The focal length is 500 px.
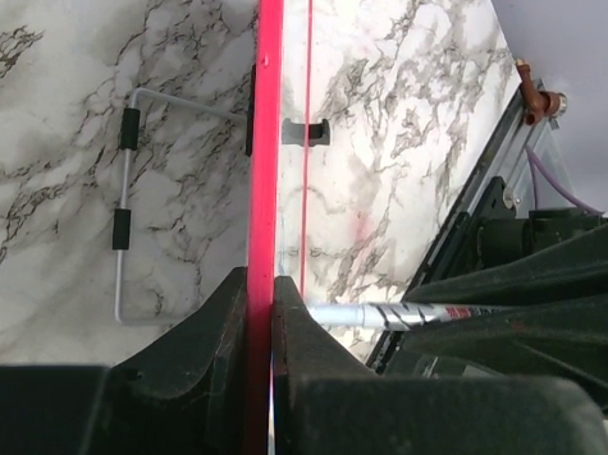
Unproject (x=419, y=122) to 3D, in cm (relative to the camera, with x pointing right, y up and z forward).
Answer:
(12.6, 11.6, 55.5)

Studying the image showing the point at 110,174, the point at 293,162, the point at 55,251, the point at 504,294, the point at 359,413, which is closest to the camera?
the point at 359,413

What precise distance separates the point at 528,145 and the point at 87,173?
64.6 centimetres

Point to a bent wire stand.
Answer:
(123, 219)

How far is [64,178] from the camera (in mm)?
291

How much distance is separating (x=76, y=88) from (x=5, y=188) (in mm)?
74

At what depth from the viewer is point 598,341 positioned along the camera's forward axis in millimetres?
170

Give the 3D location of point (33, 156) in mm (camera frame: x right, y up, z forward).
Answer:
(-155, 41, 279)

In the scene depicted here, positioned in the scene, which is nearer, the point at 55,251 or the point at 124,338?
the point at 55,251

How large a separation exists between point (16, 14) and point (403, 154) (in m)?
0.38

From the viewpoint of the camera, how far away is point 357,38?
48.6 cm

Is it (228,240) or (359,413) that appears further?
(228,240)

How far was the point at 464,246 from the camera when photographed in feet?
1.97

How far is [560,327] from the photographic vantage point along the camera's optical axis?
17.4cm

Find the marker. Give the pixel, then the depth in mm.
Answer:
(405, 315), 191 mm

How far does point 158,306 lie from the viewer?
33.2 centimetres

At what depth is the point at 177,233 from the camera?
1.128 ft

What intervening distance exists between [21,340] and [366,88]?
0.37 meters

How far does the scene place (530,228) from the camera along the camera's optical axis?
0.57 m
